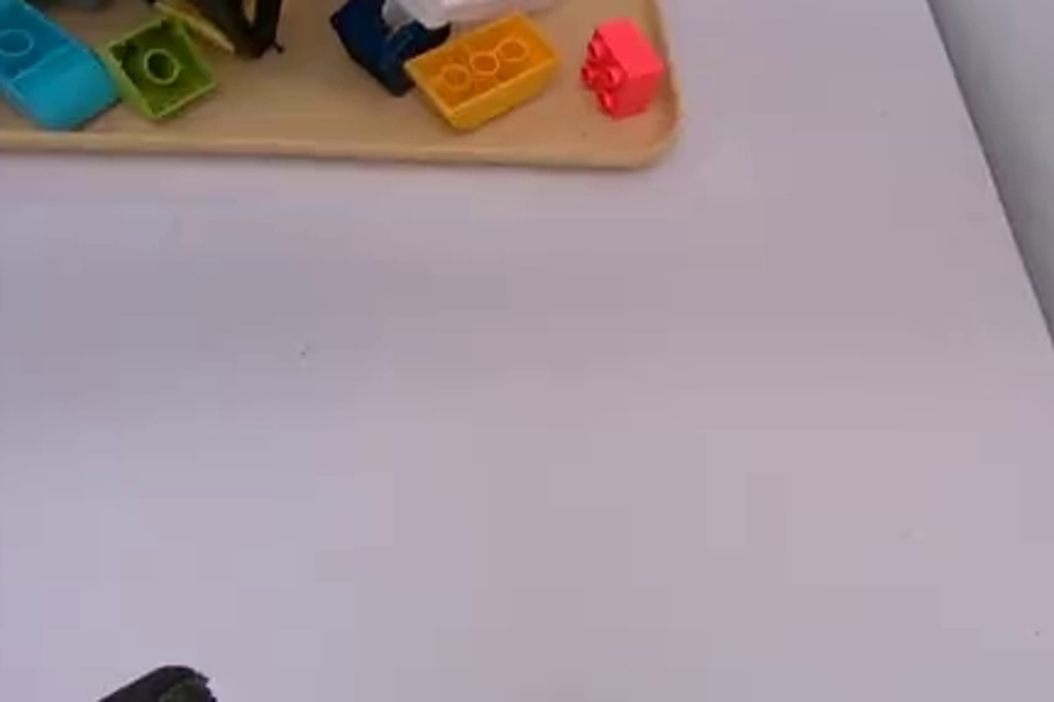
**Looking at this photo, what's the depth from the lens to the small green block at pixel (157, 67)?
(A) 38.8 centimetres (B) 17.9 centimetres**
A

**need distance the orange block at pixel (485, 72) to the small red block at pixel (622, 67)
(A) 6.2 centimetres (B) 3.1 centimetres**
A

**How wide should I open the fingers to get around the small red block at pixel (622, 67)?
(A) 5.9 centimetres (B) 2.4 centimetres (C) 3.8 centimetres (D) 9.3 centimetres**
C

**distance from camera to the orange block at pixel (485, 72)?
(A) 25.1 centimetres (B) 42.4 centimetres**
B

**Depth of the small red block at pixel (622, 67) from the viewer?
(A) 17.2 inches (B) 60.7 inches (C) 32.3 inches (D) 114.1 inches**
A

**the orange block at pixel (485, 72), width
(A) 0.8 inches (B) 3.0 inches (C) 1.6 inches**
C

